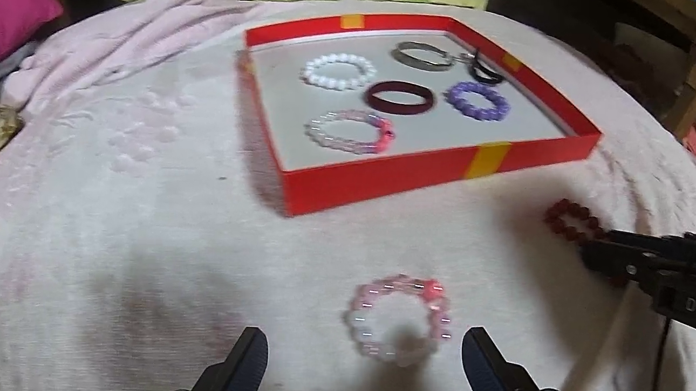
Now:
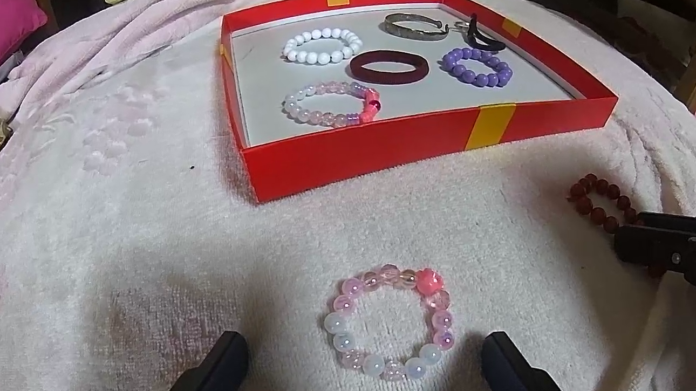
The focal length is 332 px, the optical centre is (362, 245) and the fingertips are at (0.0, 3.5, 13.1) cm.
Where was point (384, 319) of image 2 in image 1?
[396, 317]
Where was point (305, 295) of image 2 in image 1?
[332, 296]
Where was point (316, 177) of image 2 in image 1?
[340, 197]
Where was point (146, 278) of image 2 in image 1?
[187, 276]
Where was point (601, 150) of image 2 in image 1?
[583, 181]
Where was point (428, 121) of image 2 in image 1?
[435, 156]
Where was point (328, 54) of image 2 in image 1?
[346, 81]
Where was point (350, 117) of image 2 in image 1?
[368, 145]
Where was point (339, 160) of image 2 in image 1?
[360, 184]
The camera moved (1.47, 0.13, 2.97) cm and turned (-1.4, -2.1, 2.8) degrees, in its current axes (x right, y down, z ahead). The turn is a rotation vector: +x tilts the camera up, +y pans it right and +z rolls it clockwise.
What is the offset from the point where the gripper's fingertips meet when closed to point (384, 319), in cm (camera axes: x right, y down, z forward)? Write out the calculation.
Match in image 1: (396, 317)
Lens distortion: small
Corrected for the turn = (396, 317) rotated by (1.4, 2.1, -2.8) degrees = (411, 307)
Disparity in x = 411 - 384 = 27 px
Pixels from centre = 411 - 362 = 49 px
Depth = (focal length * move right - pixels from centre * move ahead) / disparity = (332 * 1.47 - 49 * 2.97) / 27 = (488.04 - 145.53) / 27 = 342.51 / 27 = 12.7 cm
Right of the camera = (x - centre x) * depth / focal length = (384 - 362) * 12.7 / 332 = 0.8 cm
Down from the camera = (y - centre y) * depth / focal length = (319 - 245) * 12.7 / 332 = 2.8 cm
From the fingertips = (right, down, depth) - fingertips = (0.8, 2.8, 12.7) - (0.0, 3.5, 13.1) = (0.8, -0.7, -0.4) cm
If I closed now, would that point be between the fingertips? yes
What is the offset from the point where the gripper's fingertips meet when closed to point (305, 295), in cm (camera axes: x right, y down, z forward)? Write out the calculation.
Match in image 1: (332, 296)
Lens distortion: small
Corrected for the turn = (332, 296) rotated by (1.4, 2.1, -2.8) degrees = (347, 289)
Disparity in x = 347 - 305 = 42 px
Pixels from centre = 347 - 362 = -15 px
Depth = (focal length * move right - pixels from centre * move ahead) / disparity = (332 * 1.47 - (-15) * 2.97) / 42 = (488.04 - (-44.55)) / 42 = 532.59 / 42 = 12.7 cm
Right of the camera = (x - centre x) * depth / focal length = (305 - 362) * 12.7 / 332 = -2.2 cm
Down from the camera = (y - centre y) * depth / focal length = (295 - 245) * 12.7 / 332 = 1.9 cm
From the fingertips = (right, down, depth) - fingertips = (-2.2, 1.9, 12.7) - (0.0, 3.5, 13.1) = (-2.2, -1.6, -0.4) cm
If I closed now, would that point be between the fingertips? maybe
